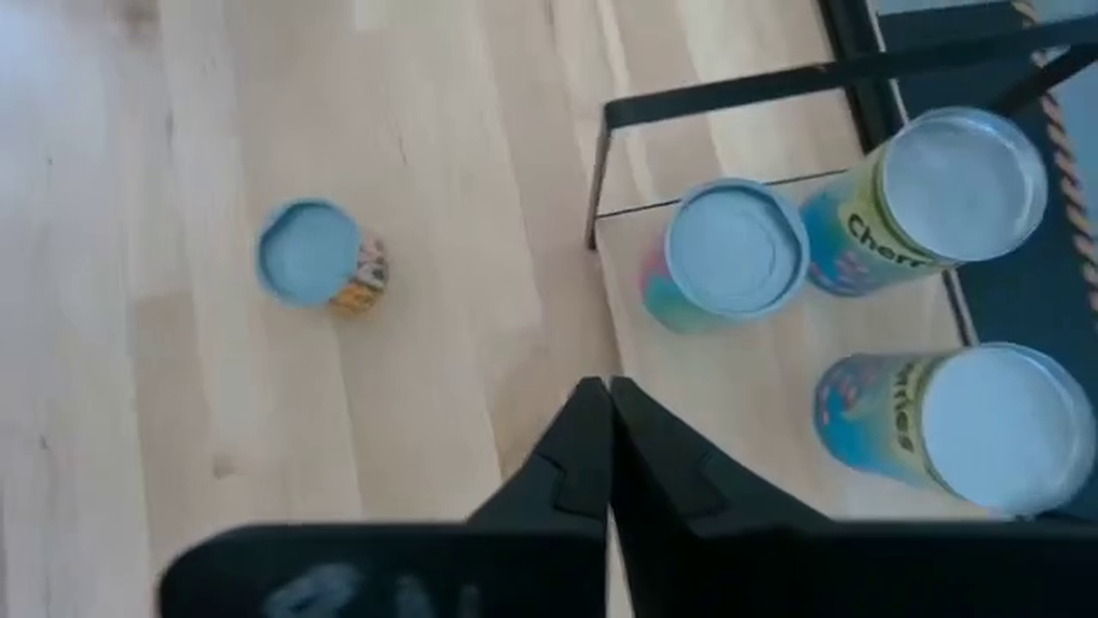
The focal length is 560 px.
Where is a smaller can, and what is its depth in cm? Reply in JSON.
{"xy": [321, 265], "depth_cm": 33.1}
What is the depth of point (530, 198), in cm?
38.5
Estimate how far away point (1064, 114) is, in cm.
125.2
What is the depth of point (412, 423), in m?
0.37
